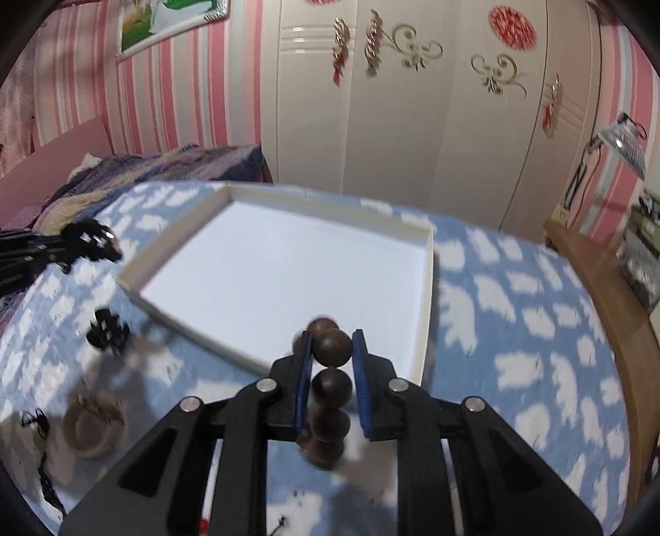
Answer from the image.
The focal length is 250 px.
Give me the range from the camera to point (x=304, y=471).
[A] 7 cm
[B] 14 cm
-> [B]
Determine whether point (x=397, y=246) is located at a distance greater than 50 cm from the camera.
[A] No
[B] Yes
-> [A]
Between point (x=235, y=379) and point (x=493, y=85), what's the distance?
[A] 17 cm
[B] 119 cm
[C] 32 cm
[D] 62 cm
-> [B]
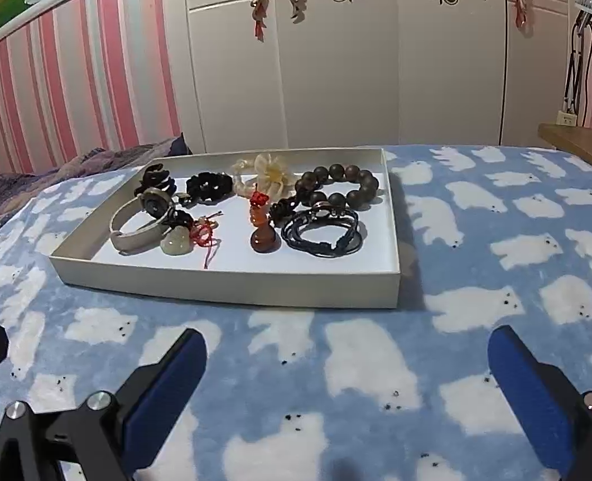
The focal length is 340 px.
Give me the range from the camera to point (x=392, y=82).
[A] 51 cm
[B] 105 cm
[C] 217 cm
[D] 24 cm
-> [B]
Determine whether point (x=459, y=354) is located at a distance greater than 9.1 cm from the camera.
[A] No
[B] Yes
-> [B]
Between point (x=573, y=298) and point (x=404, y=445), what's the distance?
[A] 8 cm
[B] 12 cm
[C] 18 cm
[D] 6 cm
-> [C]
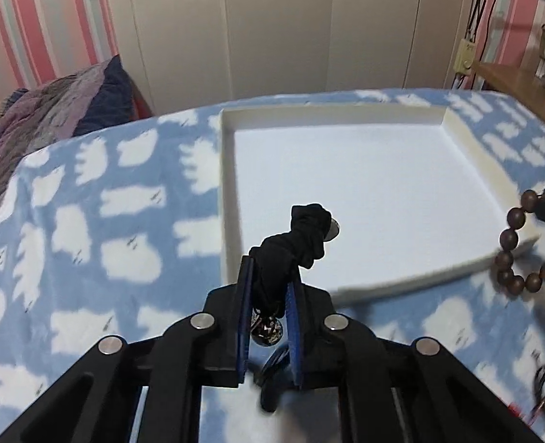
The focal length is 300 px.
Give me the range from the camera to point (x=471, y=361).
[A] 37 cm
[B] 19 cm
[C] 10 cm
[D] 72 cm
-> [B]
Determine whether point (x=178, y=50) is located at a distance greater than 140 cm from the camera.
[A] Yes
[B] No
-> [B]
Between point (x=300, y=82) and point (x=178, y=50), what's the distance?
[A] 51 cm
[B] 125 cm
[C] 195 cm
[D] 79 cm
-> [A]
